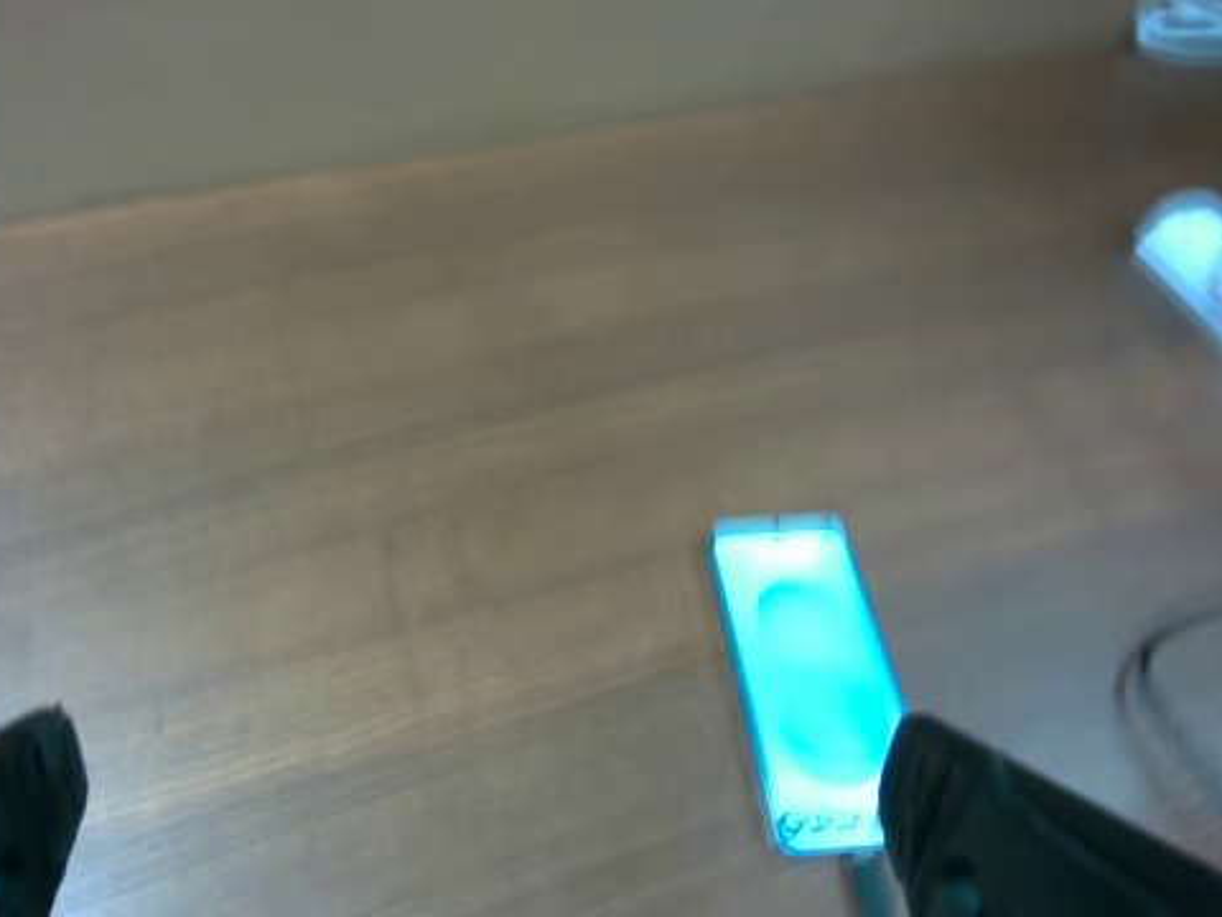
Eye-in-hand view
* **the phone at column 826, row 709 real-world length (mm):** 153
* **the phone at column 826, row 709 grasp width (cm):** 7
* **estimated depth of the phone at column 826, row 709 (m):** 0.36
